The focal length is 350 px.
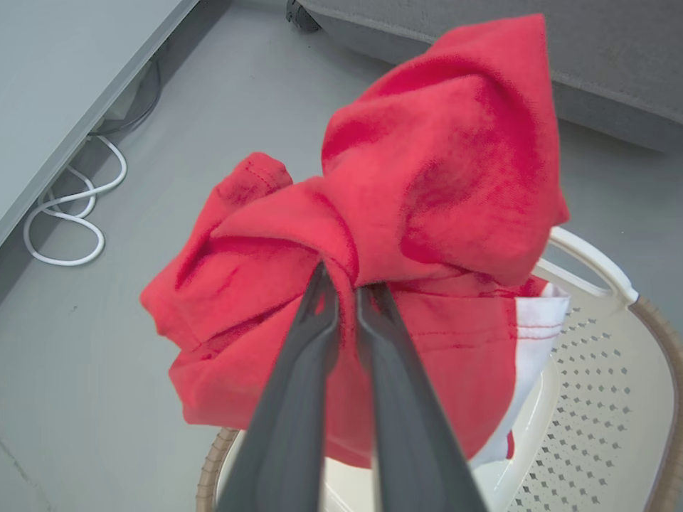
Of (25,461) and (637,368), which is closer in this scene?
(637,368)

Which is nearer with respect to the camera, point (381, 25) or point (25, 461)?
point (381, 25)

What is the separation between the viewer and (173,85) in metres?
0.576

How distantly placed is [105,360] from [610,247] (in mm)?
611

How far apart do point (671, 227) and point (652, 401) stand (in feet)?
0.829

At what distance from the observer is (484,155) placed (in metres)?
0.092

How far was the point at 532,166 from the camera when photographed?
3.59 inches

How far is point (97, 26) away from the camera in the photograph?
444 millimetres

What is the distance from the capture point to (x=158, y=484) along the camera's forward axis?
1.264ft

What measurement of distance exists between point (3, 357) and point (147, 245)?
251 millimetres

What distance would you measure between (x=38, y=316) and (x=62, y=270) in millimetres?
69

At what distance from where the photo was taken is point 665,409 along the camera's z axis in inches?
7.61

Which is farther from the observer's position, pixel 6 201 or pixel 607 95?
pixel 6 201

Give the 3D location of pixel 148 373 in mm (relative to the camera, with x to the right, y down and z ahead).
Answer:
(-232, 142, 427)

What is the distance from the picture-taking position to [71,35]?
425 mm

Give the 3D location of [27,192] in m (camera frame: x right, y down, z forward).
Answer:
(-0.420, -0.085, 0.463)

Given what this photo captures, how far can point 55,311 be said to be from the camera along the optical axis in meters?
0.482

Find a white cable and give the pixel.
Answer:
[73, 214]
